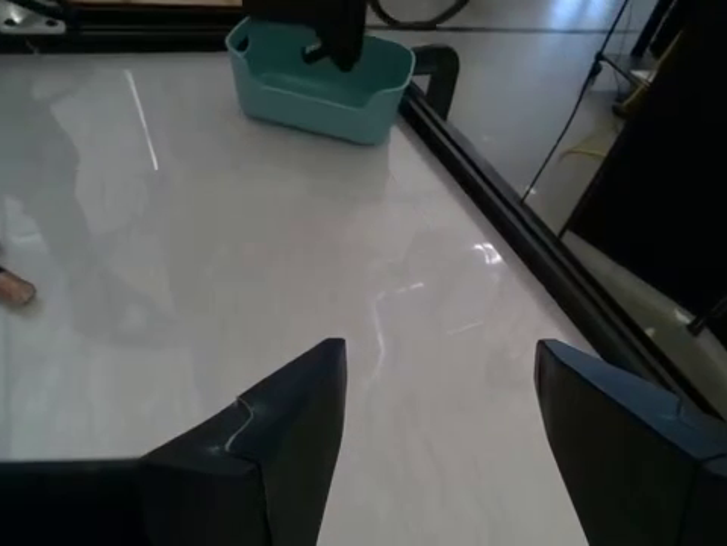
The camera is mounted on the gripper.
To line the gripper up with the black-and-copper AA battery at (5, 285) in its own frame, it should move 22 centimeters left and 4 centimeters down.
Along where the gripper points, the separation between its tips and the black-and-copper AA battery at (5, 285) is 15 centimeters.
